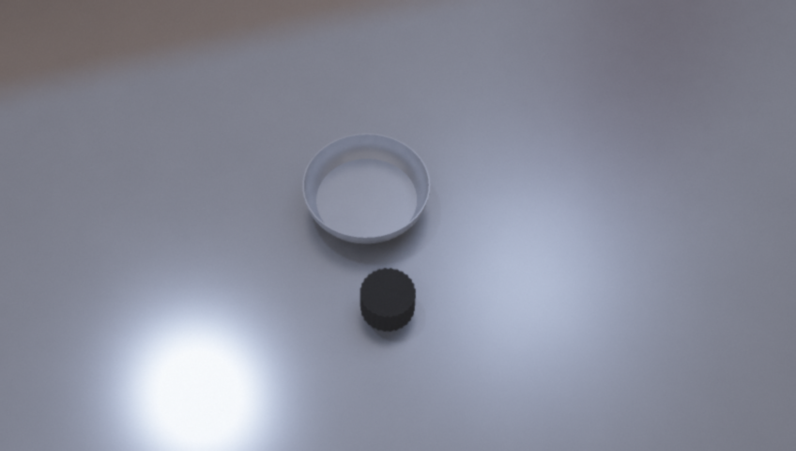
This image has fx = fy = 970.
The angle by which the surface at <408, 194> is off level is 0°.
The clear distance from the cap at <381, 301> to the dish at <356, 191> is 3.0 centimetres.
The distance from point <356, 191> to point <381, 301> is 13.2 centimetres.
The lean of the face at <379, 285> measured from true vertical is 90°.
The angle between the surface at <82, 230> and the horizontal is 0°.
